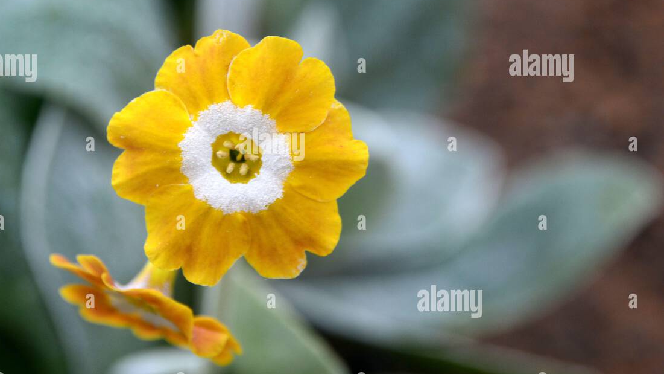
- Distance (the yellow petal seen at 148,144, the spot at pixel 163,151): 0.002 m
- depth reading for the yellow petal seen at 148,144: 0.115 m
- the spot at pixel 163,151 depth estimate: 0.116 m
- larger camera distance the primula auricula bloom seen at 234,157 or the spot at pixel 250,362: the spot at pixel 250,362
